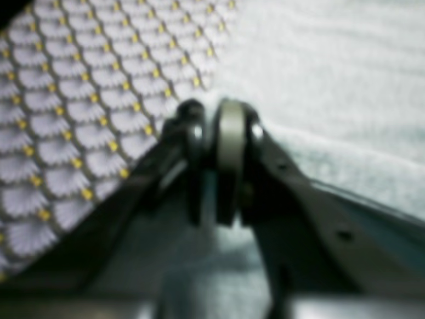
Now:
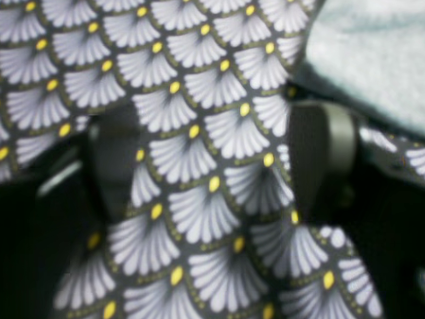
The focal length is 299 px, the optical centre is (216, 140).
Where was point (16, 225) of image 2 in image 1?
on the gripper
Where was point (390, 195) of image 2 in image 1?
on the gripper
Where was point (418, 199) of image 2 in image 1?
on the gripper
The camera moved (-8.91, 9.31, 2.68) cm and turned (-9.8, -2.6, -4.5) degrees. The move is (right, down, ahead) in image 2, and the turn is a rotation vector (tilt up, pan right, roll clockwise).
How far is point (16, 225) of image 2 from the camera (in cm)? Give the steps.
Same point in image 1: it moves with the camera, so can't triangulate
Depth by eye ≈ 6.1 cm
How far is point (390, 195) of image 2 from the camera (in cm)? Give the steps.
Same point in image 1: it moves with the camera, so can't triangulate
Depth by eye ≈ 7.0 cm
